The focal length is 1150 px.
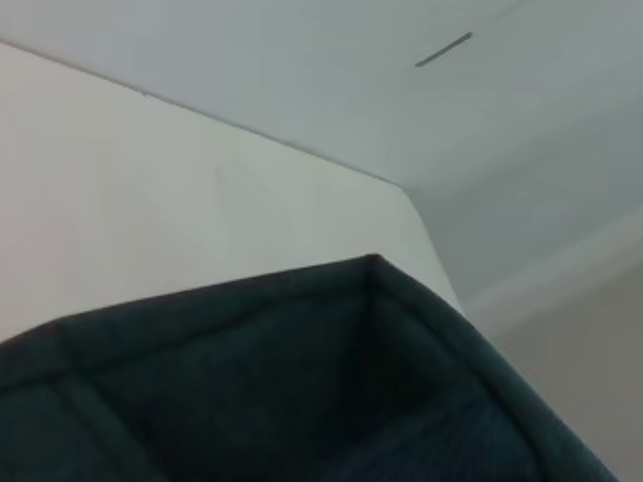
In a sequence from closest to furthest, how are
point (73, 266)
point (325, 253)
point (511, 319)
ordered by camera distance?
point (73, 266) < point (325, 253) < point (511, 319)

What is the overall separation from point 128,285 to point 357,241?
29.7 centimetres

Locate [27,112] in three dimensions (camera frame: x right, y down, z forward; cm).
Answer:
(-13.2, -5.8, 53.3)

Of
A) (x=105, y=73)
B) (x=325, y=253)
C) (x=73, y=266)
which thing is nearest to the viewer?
(x=73, y=266)

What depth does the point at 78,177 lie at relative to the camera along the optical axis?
544 millimetres

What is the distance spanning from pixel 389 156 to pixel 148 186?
30.1 centimetres

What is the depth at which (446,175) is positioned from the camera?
947 mm

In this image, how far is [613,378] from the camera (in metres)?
1.53

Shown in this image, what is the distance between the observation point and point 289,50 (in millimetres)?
646

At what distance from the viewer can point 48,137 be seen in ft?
1.76

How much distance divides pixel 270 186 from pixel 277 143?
49 mm

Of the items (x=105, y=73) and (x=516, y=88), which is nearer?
(x=105, y=73)

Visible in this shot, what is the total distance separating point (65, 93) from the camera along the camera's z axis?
56.7cm

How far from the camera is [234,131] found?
71.2 cm

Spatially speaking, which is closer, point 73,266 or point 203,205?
point 73,266

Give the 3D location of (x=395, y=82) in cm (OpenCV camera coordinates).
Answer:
(4.7, -10.2, 73.6)

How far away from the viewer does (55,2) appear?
523mm

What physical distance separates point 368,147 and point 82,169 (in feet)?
1.04

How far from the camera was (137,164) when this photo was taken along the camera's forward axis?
1.951 ft

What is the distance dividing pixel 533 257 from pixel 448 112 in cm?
51.7

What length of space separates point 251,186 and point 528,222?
530 mm

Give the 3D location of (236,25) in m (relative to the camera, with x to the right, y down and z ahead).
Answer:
(-0.044, -0.111, 0.597)
